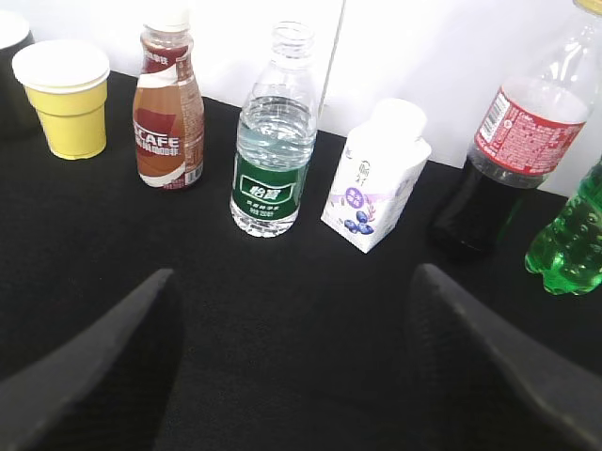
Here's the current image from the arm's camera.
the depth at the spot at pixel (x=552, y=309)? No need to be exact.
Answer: 38 centimeters
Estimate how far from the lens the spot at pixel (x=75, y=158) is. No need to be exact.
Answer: 41 centimeters
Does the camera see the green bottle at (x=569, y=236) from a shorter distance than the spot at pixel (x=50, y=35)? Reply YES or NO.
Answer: YES
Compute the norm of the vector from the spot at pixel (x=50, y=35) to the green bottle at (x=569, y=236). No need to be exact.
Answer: 57 centimeters
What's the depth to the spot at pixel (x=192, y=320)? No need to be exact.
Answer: 32 centimeters
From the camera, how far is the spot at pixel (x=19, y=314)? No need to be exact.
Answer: 30 centimeters
